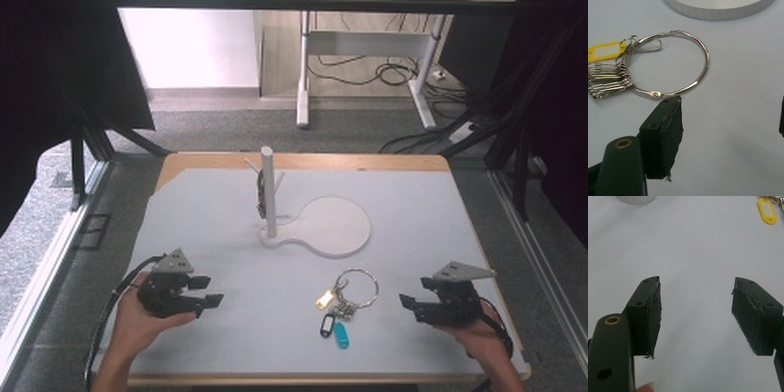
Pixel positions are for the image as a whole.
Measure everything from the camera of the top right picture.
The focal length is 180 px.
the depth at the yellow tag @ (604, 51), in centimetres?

21.2 cm

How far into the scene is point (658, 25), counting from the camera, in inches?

8.8 in

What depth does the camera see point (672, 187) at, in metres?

0.134 m

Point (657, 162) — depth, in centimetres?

7.1 cm

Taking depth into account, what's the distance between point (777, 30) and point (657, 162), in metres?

0.194 m

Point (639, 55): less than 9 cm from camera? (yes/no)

No

